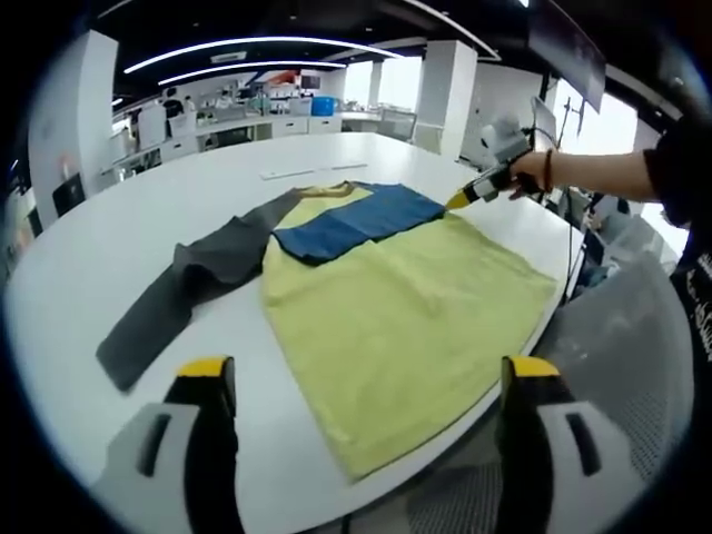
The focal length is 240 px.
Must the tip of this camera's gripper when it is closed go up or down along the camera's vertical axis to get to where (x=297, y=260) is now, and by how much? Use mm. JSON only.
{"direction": "up", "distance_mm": 52}

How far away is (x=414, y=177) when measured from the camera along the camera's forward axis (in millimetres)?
589

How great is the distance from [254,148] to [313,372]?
91.0cm

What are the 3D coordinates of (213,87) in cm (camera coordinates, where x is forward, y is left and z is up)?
(379.6, 393.7, 452.0)

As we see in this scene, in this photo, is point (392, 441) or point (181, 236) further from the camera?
point (181, 236)

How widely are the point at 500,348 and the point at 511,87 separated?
18.319 feet

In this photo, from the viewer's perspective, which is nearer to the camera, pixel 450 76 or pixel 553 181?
pixel 553 181

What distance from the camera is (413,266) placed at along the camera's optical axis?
287mm

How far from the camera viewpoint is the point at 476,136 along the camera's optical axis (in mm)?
4308

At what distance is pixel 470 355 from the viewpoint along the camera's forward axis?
193mm

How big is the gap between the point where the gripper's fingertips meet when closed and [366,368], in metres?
0.065

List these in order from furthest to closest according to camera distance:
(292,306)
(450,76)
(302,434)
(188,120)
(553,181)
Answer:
(450,76)
(188,120)
(553,181)
(292,306)
(302,434)

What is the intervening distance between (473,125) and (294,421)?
5.796 m

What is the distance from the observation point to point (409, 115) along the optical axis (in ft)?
8.119

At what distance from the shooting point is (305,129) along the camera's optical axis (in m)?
2.189

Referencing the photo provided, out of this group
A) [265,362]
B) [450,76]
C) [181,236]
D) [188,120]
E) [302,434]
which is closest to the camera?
[302,434]

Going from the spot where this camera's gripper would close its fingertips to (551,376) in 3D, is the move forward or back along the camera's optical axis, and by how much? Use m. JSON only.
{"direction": "back", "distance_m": 0.054}

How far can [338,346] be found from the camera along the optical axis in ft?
0.632

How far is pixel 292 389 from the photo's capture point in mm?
157

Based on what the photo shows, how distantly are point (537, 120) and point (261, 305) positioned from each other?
102.8 centimetres

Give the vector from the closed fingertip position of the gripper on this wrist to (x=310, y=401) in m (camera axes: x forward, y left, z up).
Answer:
(0.027, 0.039, -0.054)

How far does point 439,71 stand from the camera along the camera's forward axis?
3.222 metres

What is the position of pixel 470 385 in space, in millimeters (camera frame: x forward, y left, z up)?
(169, -90, -106)

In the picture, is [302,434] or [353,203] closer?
[302,434]

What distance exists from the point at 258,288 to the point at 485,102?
5715 millimetres

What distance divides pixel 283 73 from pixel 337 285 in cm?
750.6

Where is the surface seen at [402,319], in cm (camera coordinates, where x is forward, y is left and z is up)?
(22.2, -3.6, -5.6)
